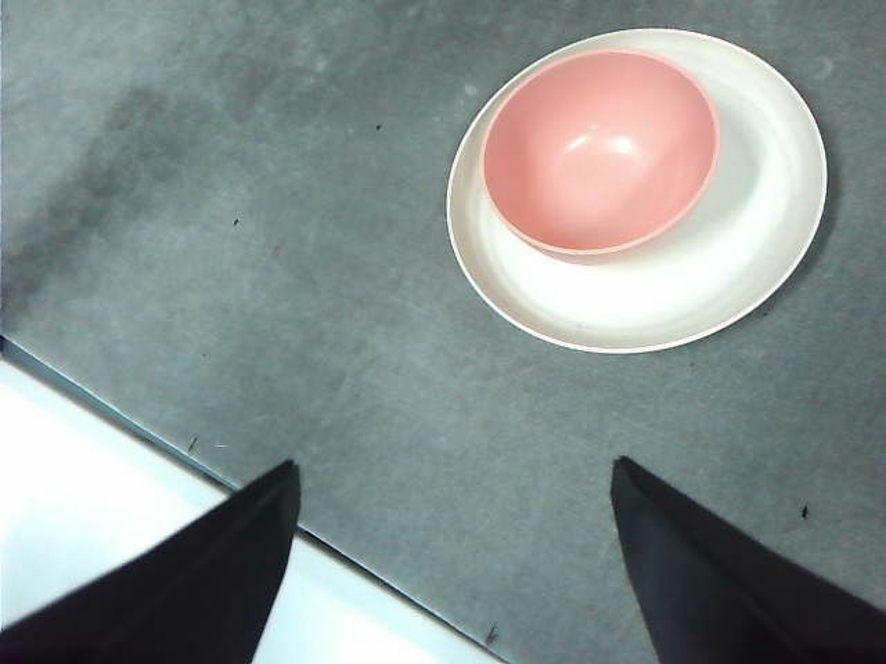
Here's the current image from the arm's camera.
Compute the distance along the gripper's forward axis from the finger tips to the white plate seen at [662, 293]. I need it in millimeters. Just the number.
229

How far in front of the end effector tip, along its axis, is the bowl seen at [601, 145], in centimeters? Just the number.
30.4

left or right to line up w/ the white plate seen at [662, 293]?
right

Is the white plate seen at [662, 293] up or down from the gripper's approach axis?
down

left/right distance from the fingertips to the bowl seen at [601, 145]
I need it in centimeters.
9.2 right

